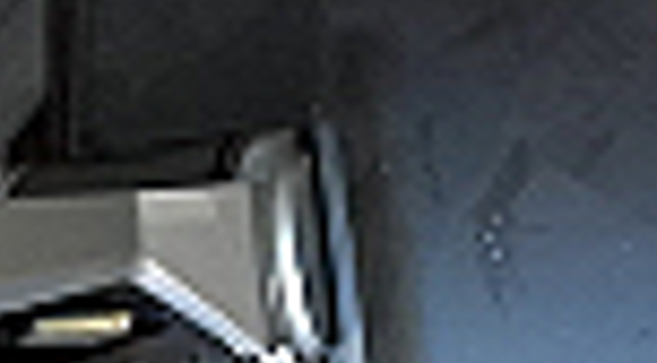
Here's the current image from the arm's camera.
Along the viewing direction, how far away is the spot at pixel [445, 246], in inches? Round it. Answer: 16 inches
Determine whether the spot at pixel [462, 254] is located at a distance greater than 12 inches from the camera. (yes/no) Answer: yes
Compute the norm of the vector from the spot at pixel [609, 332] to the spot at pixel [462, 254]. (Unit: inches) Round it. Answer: 3 inches
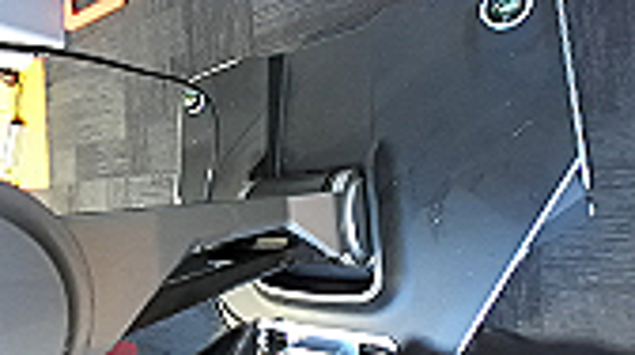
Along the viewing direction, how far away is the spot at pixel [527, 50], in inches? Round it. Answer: 15 inches
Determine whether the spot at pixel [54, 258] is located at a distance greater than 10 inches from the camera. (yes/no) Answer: no
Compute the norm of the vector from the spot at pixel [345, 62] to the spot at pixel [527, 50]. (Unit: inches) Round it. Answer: 10 inches
